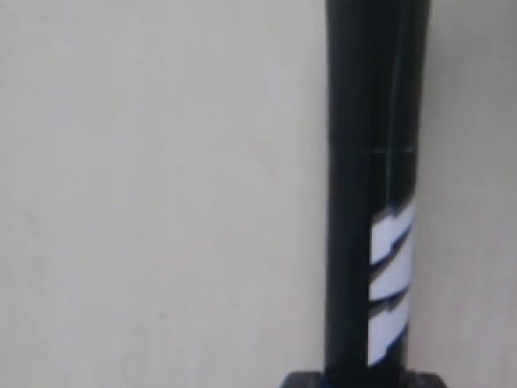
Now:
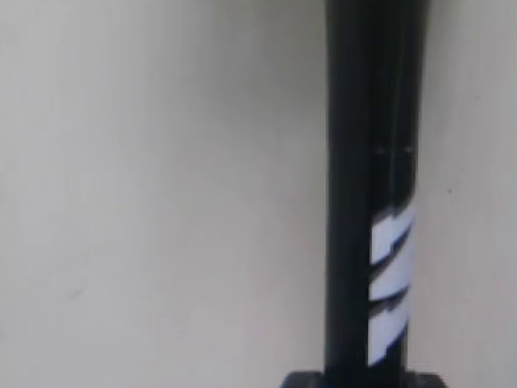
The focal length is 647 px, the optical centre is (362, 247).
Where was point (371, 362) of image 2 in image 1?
moved
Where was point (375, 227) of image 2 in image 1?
moved
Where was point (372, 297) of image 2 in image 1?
moved
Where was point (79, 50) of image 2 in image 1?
out of view
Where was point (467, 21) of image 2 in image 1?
out of view
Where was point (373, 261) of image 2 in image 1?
moved
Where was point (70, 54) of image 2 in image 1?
out of view
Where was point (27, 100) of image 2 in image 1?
out of view
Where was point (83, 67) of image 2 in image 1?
out of view
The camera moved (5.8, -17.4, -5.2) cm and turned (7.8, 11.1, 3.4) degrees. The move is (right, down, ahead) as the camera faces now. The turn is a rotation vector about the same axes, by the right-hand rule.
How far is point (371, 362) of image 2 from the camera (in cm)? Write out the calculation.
Match in image 1: it moved, so can't triangulate
Estimated depth ≈ 10.0 cm
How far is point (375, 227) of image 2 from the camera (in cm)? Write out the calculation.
Match in image 1: it moved, so can't triangulate
Estimated depth ≈ 9.4 cm
